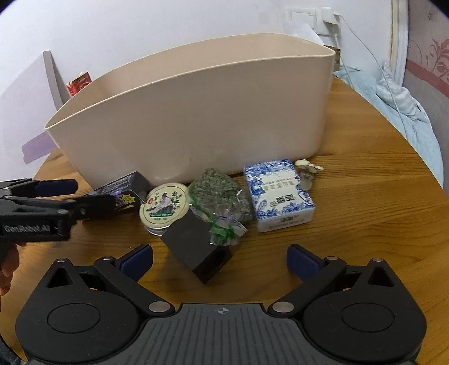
Which way the small pale trinket moves to reach the black block at (196, 244), left or right in the image: left.
Considering only the image's vertical axis, the way the black block at (196, 244) lies from the box at (123, 188) is down.
Moving the blue-and-white packet over to the black block at (196, 244) requires a horizontal shift in the frame to the left.
Taking the box at (123, 188) as reference, the blue-and-white packet appears on the right side in the photo.
The round tin at (164, 205), compared to the blue-and-white packet, appears on the left side in the image.
